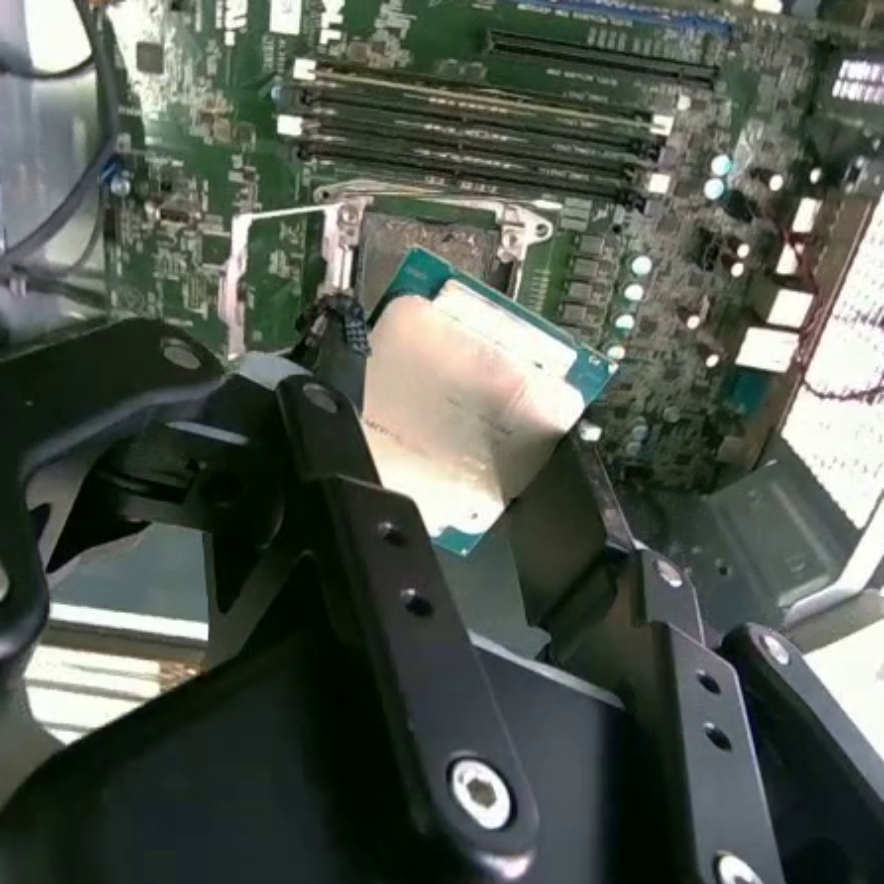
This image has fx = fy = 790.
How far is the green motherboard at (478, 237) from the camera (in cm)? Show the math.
True span ≈ 29.2 cm
Edges: (109, 230), (780, 244)
Span in pixels = √((780 - 109)² + (244 - 230)²) = 671 px
Distance from the camera = focal length · true span / span in pixels = 790 · 29.2 / 671 = 34.4 cm
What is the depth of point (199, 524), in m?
0.113
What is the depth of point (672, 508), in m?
0.383
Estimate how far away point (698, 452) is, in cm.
39.2
